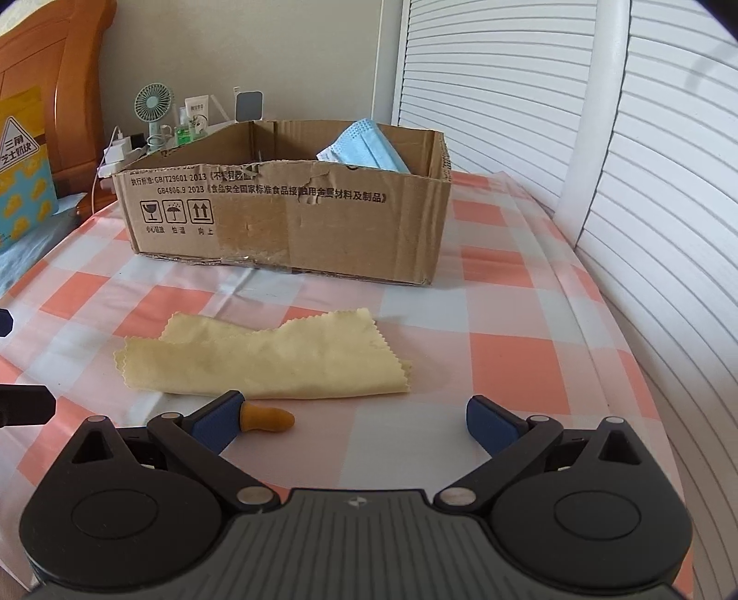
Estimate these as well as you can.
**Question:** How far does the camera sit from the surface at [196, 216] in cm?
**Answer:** approx. 21.8 cm

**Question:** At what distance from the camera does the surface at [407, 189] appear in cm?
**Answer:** approx. 18.6 cm

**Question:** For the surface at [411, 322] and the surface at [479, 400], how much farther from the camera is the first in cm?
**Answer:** approx. 7.6 cm

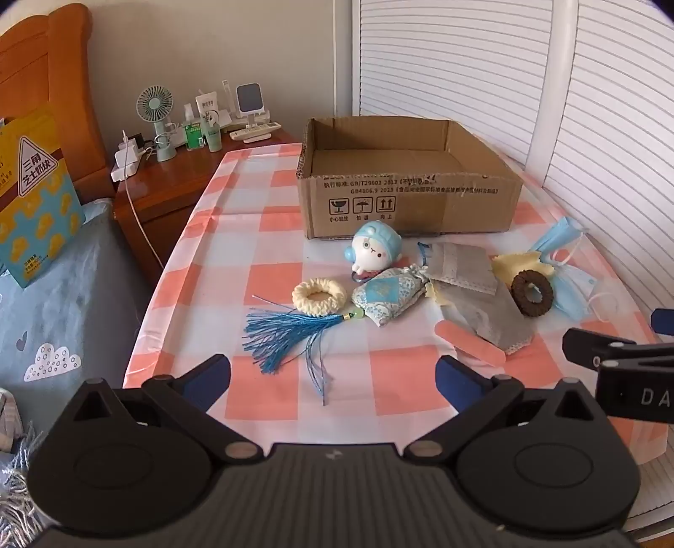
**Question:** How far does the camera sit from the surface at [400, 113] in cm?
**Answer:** approx. 83.7 cm

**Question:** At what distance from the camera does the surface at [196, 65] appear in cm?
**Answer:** approx. 72.6 cm

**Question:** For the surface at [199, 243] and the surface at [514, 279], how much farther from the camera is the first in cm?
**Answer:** approx. 7.8 cm

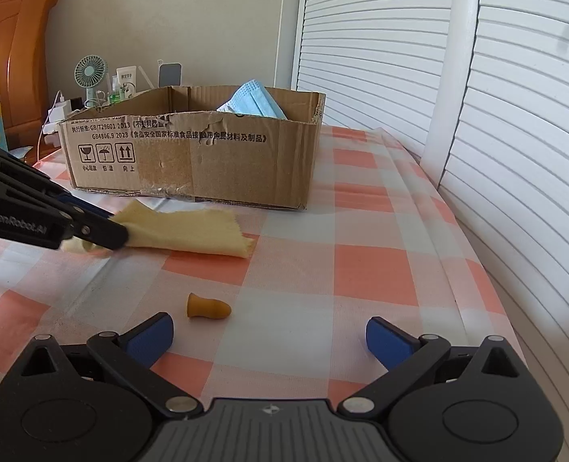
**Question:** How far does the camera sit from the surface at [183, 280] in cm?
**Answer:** approx. 17.8 cm

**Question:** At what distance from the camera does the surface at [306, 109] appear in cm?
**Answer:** approx. 43.2 cm

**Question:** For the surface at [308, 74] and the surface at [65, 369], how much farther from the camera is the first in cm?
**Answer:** approx. 82.6 cm

